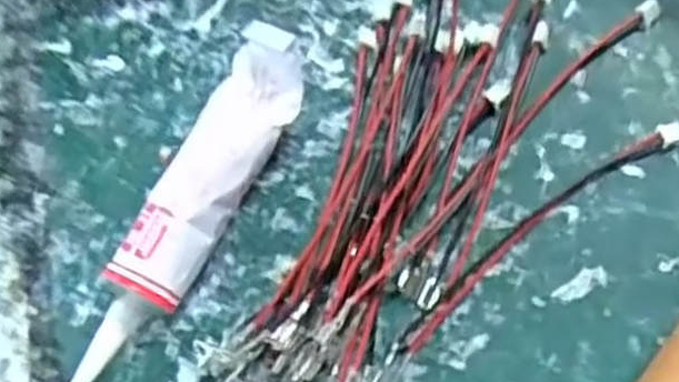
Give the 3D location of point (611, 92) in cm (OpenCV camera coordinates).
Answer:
(9.4, -3.4, 30.2)

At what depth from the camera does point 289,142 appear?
0.311 metres

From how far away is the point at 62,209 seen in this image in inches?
12.39

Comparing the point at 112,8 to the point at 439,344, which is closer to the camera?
the point at 439,344

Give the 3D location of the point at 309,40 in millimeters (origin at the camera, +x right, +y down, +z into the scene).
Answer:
(-11, -55, 321)

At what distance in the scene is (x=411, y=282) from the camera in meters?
0.288

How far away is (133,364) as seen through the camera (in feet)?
0.971

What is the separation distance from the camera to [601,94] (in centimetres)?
30.2

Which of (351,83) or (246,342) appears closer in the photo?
(246,342)

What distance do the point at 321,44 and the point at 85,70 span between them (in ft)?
0.285

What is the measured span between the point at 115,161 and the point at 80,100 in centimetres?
2.8

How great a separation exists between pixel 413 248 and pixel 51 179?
13.0 cm

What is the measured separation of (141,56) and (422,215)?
0.389 ft

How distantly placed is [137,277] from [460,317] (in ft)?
0.338

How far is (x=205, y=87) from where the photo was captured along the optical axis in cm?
32.1

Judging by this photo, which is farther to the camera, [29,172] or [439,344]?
[29,172]

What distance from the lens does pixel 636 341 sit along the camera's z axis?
0.918 ft

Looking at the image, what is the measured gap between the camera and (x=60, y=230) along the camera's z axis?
12.30 inches

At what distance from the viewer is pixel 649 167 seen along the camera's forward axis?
0.961ft

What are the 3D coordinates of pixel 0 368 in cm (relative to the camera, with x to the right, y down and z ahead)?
(-11.2, 5.8, 30.4)

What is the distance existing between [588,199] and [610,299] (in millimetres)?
34
